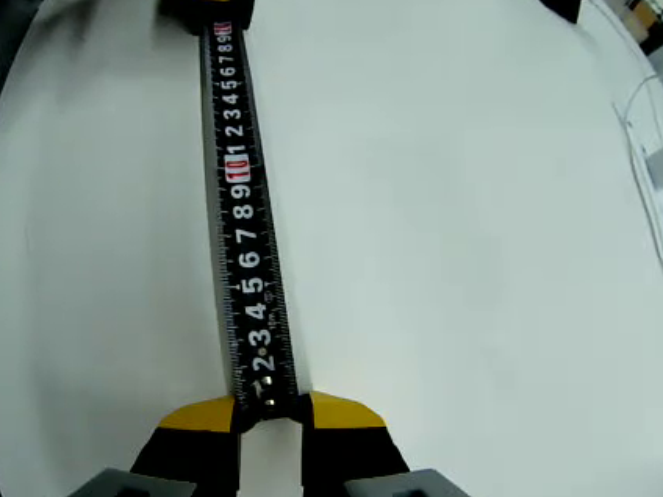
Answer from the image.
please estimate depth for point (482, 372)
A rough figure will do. It's 15 cm away.
